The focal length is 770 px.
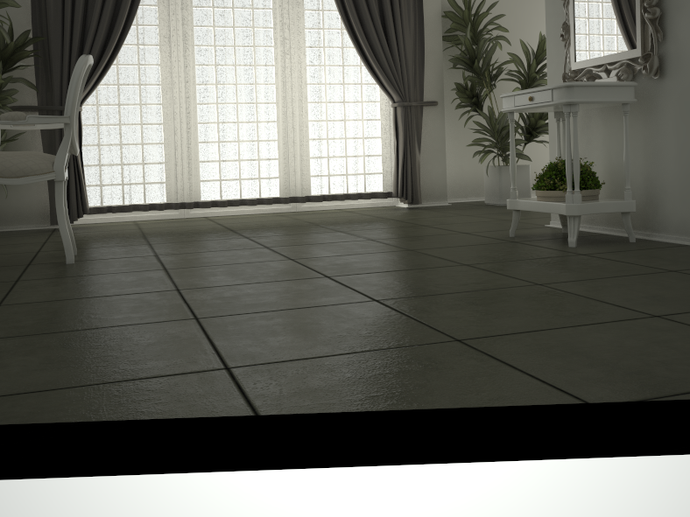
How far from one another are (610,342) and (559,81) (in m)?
3.05

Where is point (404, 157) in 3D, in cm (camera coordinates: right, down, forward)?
(52, -89, 671)

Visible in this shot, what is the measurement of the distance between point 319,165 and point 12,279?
362cm

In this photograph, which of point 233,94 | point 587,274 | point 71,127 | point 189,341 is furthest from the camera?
point 233,94

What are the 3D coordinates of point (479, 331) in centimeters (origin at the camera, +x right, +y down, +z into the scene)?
(36, 19, 208)

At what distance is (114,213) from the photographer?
628cm

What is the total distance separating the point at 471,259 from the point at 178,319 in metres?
1.53

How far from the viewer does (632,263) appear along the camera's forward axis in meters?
3.15

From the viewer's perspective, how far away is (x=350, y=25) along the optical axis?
6582 mm

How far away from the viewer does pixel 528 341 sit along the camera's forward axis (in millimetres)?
1950

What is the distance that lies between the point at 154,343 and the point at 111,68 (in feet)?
15.2

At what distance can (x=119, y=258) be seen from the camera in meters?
4.03

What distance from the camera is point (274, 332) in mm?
2168

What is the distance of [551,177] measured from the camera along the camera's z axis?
400 cm

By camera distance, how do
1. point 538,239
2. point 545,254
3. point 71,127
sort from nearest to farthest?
point 545,254 < point 71,127 < point 538,239

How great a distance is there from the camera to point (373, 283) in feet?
9.58

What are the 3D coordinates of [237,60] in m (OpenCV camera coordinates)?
(-0.92, -1.68, 6.48)

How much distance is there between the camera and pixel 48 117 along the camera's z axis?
12.2ft

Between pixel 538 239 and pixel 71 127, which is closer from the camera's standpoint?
pixel 71 127

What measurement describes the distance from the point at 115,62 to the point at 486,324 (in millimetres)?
4942

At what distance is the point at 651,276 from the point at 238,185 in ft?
14.2

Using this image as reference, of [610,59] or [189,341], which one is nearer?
[189,341]
